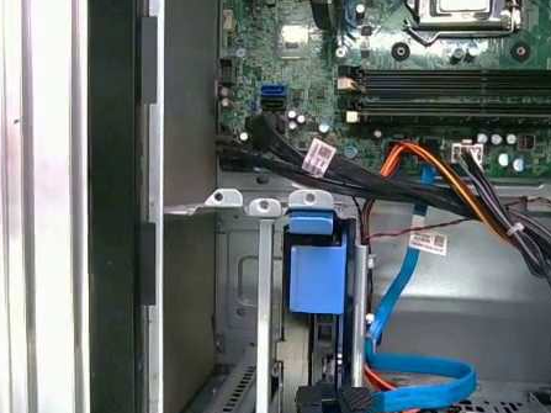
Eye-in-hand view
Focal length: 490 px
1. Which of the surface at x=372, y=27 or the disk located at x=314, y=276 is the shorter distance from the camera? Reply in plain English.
The disk located at x=314, y=276.
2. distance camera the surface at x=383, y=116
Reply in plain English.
It's roughly 30.9 centimeters from the lens.
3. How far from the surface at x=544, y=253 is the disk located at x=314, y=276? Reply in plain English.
Close to 14.5 centimeters.
